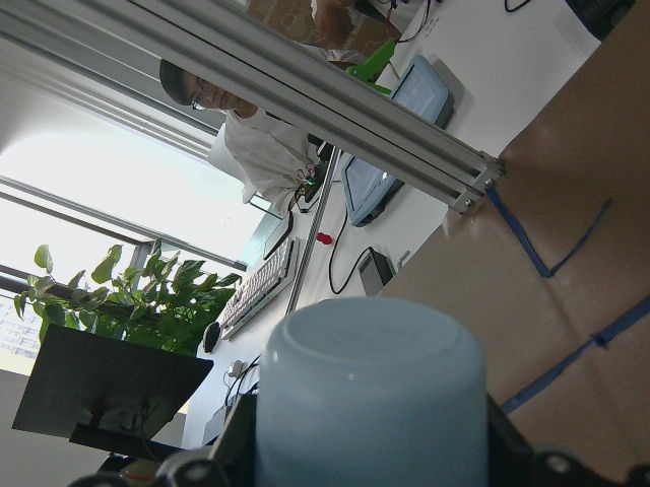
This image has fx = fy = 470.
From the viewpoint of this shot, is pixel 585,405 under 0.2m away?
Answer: no
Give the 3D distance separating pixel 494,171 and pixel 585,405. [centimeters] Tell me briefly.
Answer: The direct distance between pixel 494,171 and pixel 585,405 works out to 25cm.
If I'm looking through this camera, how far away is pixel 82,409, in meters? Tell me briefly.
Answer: The depth of pixel 82,409 is 1.04m.
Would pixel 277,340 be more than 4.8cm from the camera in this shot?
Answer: yes
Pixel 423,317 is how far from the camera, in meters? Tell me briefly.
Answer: Relative to the camera, pixel 423,317 sits at a depth of 0.13m.
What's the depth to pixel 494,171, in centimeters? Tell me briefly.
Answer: In camera coordinates, pixel 494,171 has a depth of 50cm.
